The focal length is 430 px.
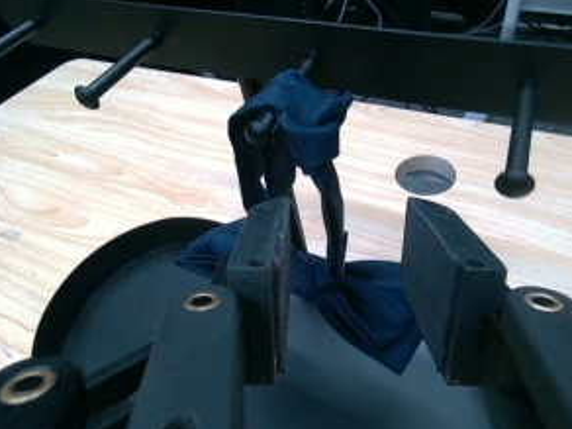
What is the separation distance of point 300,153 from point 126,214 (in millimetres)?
306

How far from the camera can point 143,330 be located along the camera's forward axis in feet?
0.966

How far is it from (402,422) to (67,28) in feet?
0.820

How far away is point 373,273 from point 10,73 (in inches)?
40.59

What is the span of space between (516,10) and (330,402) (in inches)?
58.37

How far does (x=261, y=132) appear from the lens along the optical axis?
0.105m

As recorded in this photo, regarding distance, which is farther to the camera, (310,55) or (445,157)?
(445,157)

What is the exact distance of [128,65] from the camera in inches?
6.11

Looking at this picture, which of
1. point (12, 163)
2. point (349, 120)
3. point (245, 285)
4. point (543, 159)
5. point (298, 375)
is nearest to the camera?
point (245, 285)

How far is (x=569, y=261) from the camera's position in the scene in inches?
10.63

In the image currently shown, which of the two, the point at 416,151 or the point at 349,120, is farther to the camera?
the point at 349,120

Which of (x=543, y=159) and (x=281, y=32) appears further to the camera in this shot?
(x=543, y=159)

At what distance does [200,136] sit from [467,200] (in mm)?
268

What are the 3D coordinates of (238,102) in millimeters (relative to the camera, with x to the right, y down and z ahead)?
(-52, -123, 475)

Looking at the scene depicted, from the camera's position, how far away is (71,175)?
43.9 cm

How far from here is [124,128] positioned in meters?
0.482

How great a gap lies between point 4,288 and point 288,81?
332 mm

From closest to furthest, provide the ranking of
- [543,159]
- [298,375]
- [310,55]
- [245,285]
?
[245,285]
[310,55]
[298,375]
[543,159]

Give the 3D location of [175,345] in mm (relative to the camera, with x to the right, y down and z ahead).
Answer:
(-16, 19, 63)

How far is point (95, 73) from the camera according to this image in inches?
23.26

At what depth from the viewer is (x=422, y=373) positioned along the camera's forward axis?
23.8 centimetres

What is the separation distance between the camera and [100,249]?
31.5 cm

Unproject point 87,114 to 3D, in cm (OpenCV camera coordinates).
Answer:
(-23.4, -11.8, 51.8)
